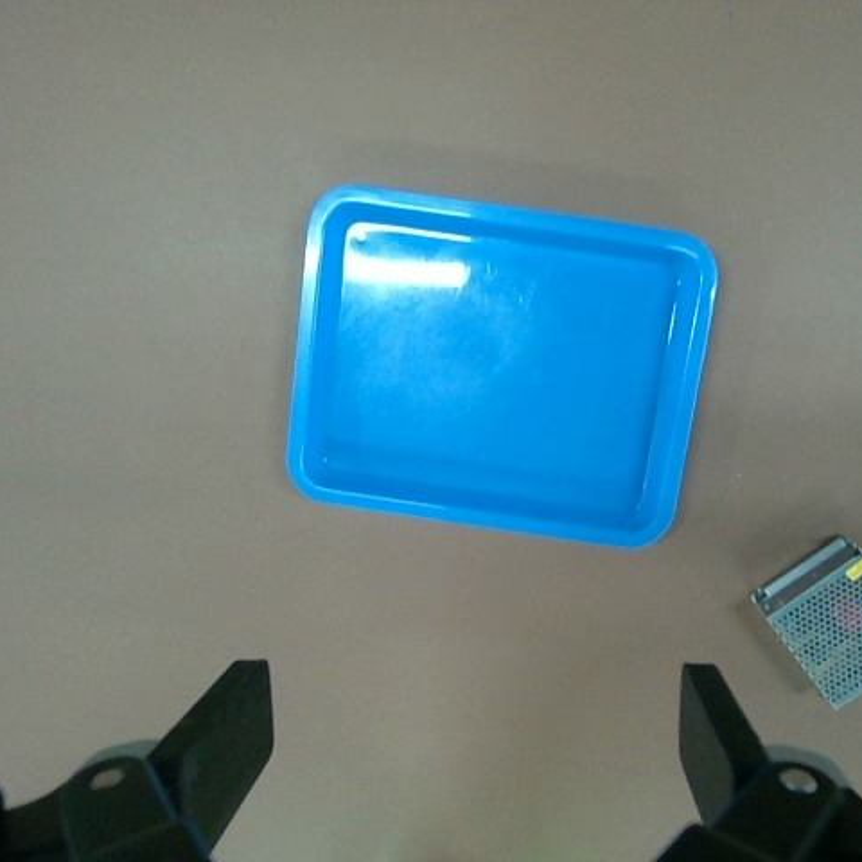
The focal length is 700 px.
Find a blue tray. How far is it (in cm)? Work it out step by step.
Location: (500, 363)
Edge pixels: (299, 337), (695, 396)
Size in pixels = sqrt((695 - 299)^2 + (396 - 337)^2) = 400 px
Physical size: about 33.2 cm
Depth = focal length * physical size / size in pixels = 700 * 33.2 / 400 = 58.1 cm
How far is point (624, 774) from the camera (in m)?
0.668
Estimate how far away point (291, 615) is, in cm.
64.6
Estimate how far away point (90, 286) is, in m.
0.599
